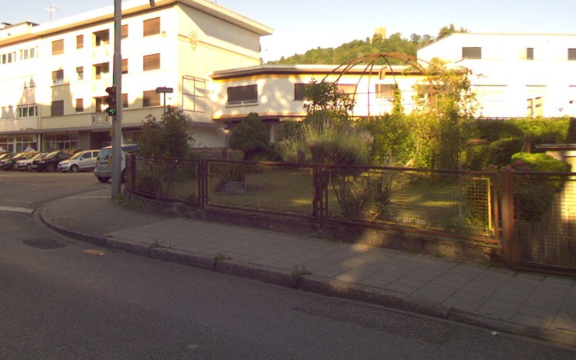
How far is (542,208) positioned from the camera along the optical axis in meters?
7.77

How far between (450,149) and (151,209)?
8.82 meters

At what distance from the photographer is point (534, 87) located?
4228cm

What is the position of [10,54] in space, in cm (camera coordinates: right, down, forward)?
(-2775, -1217, 4610)

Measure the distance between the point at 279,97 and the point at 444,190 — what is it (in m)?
26.0

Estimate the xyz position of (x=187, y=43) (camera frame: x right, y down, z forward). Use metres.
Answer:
(-7.63, -10.11, 37.02)

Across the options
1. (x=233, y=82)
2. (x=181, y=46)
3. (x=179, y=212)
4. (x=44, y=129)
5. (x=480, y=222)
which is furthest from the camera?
(x=44, y=129)

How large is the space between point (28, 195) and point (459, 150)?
13423 mm

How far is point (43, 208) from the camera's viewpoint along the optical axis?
12734 millimetres

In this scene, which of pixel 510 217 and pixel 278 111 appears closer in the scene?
pixel 510 217

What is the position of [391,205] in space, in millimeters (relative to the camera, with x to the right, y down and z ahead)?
(1565, 367, 8205)

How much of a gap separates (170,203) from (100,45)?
35.0 m

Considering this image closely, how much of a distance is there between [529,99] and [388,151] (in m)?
38.4

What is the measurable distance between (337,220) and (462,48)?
38.2 metres

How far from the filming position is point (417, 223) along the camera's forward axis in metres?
8.22

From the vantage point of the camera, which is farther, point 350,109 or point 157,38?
point 157,38

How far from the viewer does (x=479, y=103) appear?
51.1 feet

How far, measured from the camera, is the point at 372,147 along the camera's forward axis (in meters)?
8.12

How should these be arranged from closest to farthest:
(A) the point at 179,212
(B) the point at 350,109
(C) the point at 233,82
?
1. (A) the point at 179,212
2. (B) the point at 350,109
3. (C) the point at 233,82

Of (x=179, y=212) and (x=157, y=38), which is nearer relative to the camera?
(x=179, y=212)

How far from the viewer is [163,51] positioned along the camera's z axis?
3666 cm

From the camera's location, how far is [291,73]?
125 feet

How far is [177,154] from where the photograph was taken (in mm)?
11313
